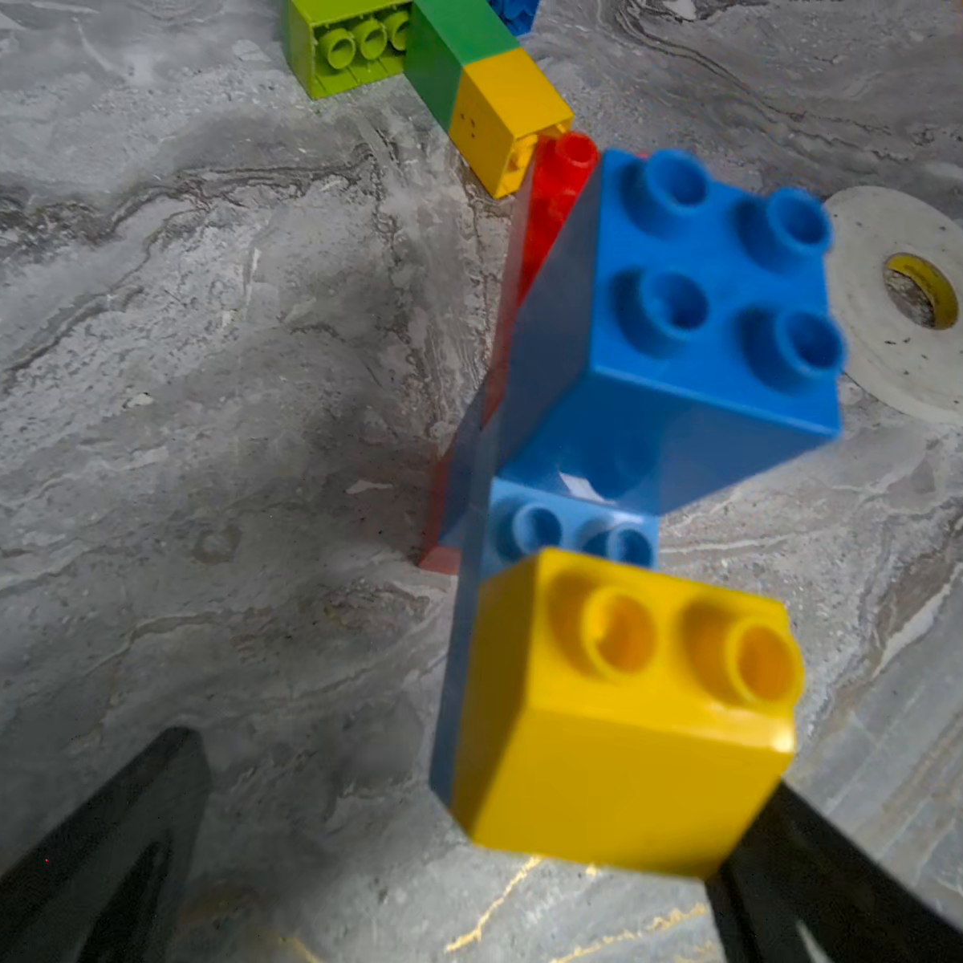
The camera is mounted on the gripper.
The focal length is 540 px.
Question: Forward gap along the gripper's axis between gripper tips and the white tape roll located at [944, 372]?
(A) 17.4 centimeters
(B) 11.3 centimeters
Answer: (A) 17.4 centimeters

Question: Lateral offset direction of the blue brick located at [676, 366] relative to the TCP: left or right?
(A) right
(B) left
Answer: (A) right

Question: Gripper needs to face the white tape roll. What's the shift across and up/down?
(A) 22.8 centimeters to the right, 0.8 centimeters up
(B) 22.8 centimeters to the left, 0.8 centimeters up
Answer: (A) 22.8 centimeters to the right, 0.8 centimeters up

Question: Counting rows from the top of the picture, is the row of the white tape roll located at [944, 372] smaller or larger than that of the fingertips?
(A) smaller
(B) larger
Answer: (A) smaller

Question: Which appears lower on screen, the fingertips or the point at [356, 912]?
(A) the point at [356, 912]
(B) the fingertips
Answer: (A) the point at [356, 912]

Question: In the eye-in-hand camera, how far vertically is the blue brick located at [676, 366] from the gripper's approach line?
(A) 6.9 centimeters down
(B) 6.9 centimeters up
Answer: (B) 6.9 centimeters up

